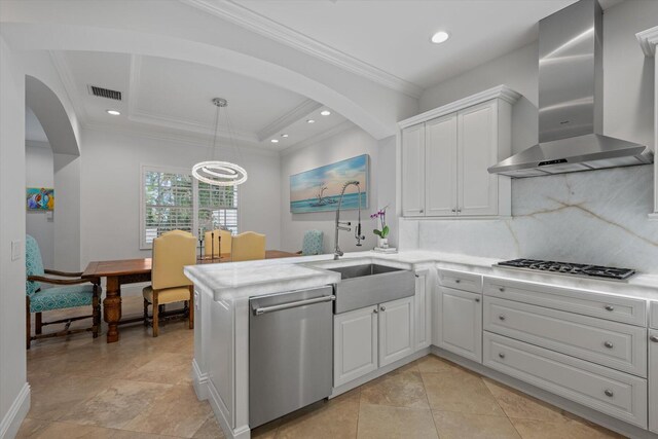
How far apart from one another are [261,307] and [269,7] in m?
2.11

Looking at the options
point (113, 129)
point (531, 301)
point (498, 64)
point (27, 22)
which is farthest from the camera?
point (113, 129)

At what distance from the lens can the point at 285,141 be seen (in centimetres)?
569

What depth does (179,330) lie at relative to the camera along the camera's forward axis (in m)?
3.42

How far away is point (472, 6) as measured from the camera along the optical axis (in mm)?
2170

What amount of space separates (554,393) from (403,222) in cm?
191

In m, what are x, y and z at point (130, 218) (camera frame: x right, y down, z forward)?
(-3.36, -0.02, 4.98)

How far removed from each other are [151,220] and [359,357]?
182 inches

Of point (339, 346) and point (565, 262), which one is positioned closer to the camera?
point (339, 346)

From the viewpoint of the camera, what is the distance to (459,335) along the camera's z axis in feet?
8.25

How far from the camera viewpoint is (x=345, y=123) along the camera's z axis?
471 centimetres

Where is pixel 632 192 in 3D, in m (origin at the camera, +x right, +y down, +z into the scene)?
(2.11, -0.19, 2.05)

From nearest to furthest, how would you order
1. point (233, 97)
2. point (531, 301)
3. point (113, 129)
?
point (531, 301) → point (233, 97) → point (113, 129)

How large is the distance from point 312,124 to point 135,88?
2.39 meters

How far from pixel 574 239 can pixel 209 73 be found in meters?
3.85

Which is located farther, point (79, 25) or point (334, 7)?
point (334, 7)

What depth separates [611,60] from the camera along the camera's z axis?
2.14 m

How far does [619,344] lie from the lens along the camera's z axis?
1.70 m

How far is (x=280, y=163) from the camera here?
662cm

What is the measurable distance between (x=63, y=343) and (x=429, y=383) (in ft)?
11.7

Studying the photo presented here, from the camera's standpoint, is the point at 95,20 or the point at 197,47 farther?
the point at 197,47

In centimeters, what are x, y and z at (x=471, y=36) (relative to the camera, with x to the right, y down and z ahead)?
(121, -156, 251)

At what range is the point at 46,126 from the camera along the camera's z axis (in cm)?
357
